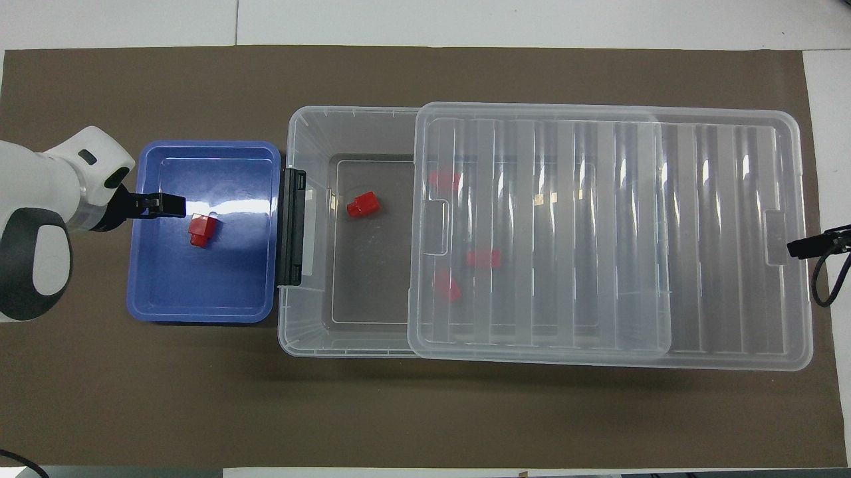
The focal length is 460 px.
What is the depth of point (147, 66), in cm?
90.2
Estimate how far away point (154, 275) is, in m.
0.844
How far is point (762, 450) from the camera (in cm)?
81.2
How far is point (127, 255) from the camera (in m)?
0.846
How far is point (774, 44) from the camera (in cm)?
90.5
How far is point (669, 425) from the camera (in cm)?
81.7
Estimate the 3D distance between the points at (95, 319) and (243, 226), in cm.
32.2
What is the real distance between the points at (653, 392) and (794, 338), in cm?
24.5
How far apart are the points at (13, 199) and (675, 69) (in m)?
1.031
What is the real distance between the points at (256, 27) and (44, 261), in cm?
64.9
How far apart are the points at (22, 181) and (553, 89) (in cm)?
81.4
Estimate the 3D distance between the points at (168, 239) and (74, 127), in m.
0.301
